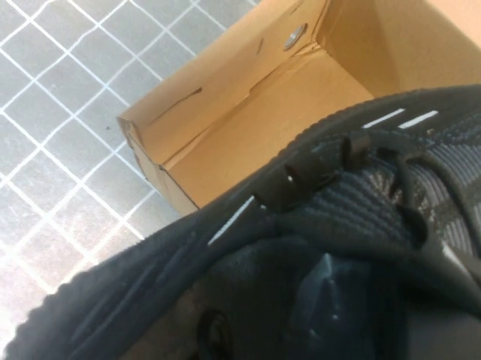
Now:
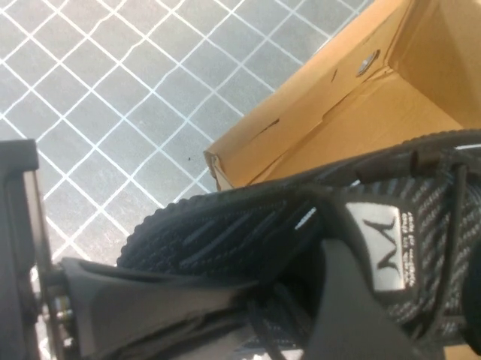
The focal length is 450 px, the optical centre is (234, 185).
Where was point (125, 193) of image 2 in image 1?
[34, 162]
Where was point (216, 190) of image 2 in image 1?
[136, 162]
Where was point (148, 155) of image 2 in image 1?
[61, 122]
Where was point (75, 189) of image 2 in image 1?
out of view
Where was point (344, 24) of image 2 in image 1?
out of view
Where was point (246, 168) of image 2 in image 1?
[167, 139]
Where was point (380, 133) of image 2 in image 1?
[306, 110]
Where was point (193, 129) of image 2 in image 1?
[113, 96]
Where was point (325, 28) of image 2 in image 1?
out of view
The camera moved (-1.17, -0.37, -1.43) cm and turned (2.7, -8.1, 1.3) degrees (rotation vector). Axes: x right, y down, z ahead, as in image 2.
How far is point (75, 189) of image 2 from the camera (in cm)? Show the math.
Match in image 1: out of view, so can't triangulate
Estimated depth: about 42.4 cm
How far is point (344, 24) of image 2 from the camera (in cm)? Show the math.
Match in image 1: out of view, so can't triangulate
Estimated depth: about 45.1 cm
